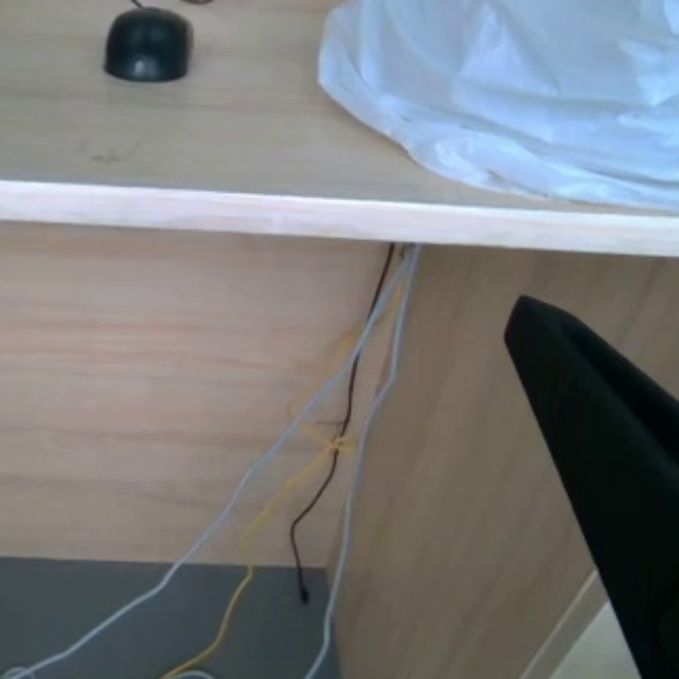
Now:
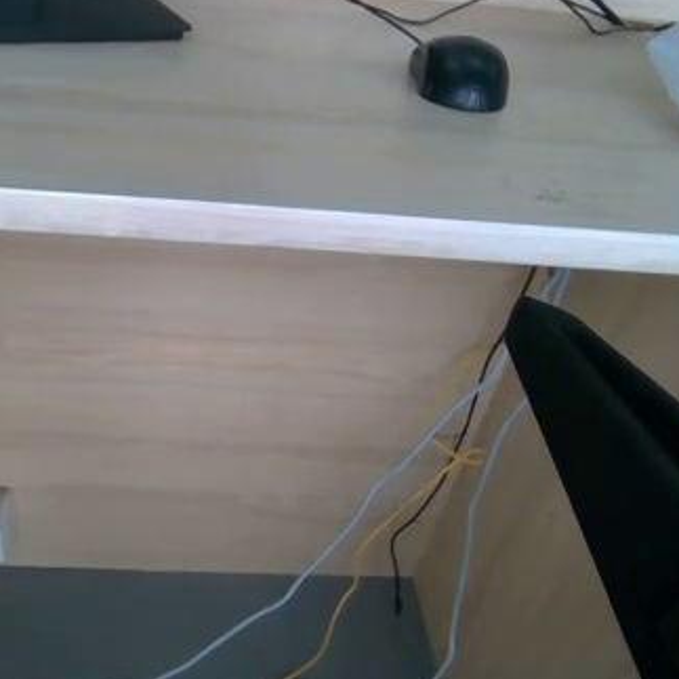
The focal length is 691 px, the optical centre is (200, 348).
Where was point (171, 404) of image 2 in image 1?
[52, 388]
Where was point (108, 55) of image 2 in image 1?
out of view
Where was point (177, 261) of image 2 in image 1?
[34, 246]
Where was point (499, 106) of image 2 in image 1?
[177, 75]
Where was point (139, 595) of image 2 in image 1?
[43, 579]
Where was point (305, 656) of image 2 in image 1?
[200, 643]
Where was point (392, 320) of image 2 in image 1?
[256, 306]
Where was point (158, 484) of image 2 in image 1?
[54, 468]
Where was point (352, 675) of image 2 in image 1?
[244, 663]
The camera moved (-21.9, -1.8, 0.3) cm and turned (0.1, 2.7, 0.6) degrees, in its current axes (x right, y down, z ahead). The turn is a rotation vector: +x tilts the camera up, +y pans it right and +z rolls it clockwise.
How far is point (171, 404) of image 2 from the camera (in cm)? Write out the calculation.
In image 1: (52, 388)
Lens distortion: small
With the camera's turn undone = (52, 388) rotated by (-0.1, -2.7, -0.6) degrees = (18, 391)
Shift in x = 18 − 171 = -153 px
Pixels from centre = 18 − 200 = -182 px
Depth = (focal length × move right − pixels from centre × move ahead) / shift = (691 × (-21.9) − (-182) × 0.3) / (-153) = (-15132.9 − (-54.6)) / (-153) = -15078.3 / (-153) = 98.6 cm
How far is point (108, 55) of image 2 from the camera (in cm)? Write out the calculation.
In image 1: out of view, so can't triangulate
Depth by eye ≈ 44.2 cm
